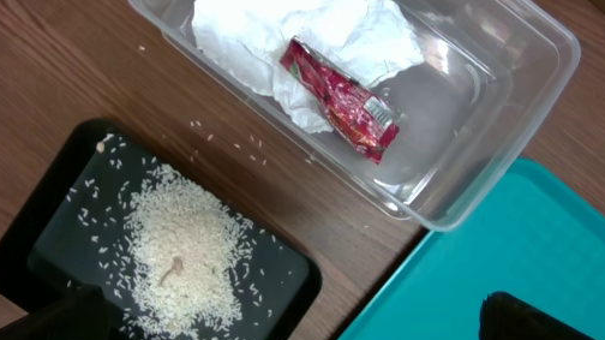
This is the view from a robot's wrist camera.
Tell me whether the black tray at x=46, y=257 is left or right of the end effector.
Left.
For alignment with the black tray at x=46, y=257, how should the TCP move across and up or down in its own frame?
Left by 0.256 m and down by 0.180 m.
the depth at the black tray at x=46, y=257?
Roughly 0.392 m.
